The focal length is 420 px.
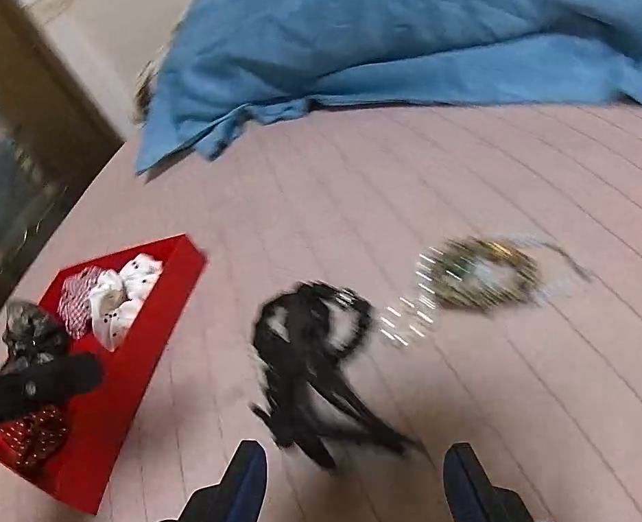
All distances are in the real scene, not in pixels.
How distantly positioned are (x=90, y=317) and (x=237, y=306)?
171 mm

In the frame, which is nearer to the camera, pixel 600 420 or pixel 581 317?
pixel 600 420

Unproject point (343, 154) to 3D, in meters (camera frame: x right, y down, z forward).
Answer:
(0.021, -0.105, 0.405)

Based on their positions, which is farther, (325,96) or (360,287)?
(325,96)

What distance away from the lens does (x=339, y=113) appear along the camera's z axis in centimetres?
48.7

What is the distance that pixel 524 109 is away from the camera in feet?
1.127

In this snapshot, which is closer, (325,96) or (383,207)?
(383,207)

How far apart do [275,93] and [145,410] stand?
1.501ft

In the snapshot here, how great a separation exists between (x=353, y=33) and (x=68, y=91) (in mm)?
1041

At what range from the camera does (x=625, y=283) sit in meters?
0.190

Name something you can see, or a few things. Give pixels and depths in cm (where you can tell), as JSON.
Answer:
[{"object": "cover", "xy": [635, 348], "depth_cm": 16.4}, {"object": "tray", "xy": [134, 362], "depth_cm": 28.5}, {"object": "blurred clip", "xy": [312, 368], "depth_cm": 21.1}, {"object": "bracelets", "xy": [485, 275]}]

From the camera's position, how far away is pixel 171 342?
0.318 metres

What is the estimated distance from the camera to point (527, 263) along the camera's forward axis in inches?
8.87

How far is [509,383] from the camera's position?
0.607ft

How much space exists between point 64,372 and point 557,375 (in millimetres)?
228

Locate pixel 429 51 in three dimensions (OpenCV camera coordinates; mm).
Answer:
(115, -242, 425)

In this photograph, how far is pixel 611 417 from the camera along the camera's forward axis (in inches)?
5.85

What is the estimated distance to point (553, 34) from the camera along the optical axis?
0.347m
